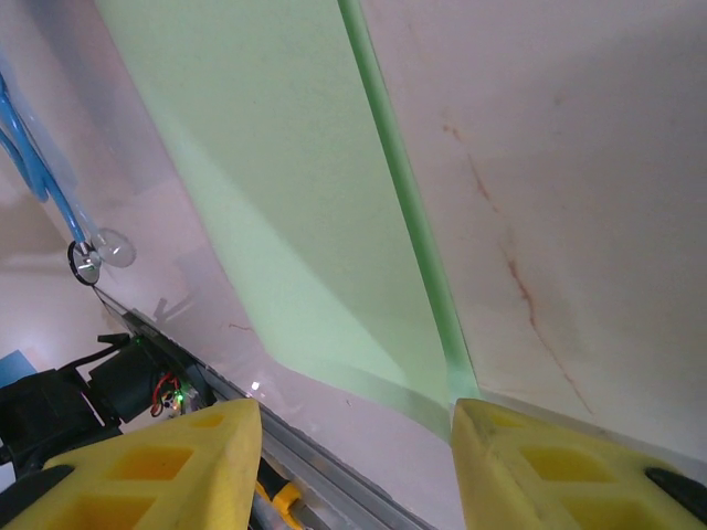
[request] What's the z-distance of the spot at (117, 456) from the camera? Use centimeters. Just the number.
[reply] 6.7
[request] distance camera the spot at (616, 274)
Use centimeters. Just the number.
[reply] 5.8
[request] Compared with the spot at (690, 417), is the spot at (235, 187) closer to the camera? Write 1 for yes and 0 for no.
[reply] 0
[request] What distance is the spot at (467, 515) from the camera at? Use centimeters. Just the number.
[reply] 8.5
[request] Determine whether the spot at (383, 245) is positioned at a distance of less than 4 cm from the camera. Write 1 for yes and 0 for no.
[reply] 0
